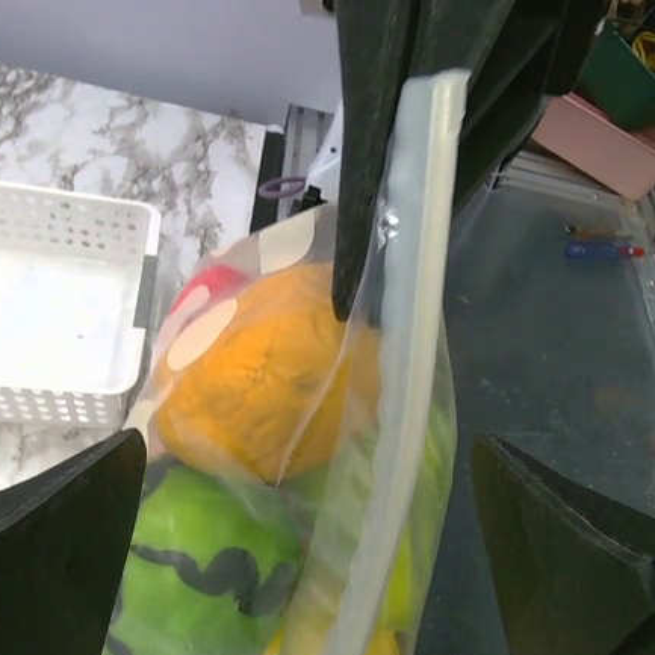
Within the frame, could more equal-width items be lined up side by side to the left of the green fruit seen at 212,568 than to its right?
no
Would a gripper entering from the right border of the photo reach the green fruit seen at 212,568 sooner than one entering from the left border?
no
